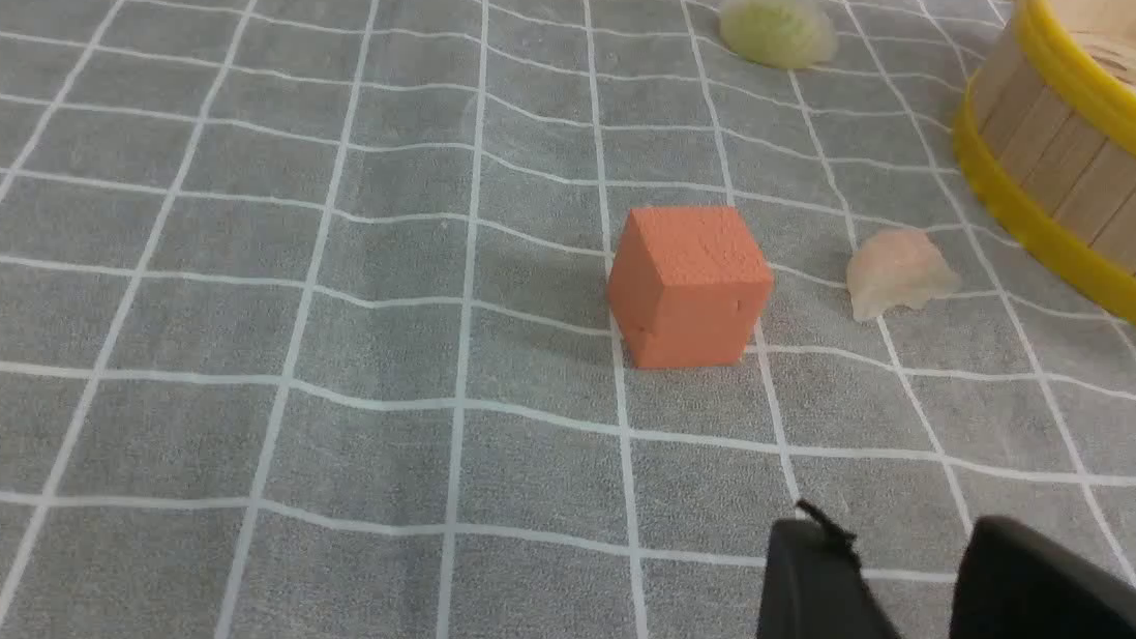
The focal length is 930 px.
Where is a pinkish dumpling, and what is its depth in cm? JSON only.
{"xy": [897, 273], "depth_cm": 32.4}
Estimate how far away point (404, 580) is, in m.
0.221
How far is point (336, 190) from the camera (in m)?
0.315
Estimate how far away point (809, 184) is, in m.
0.369
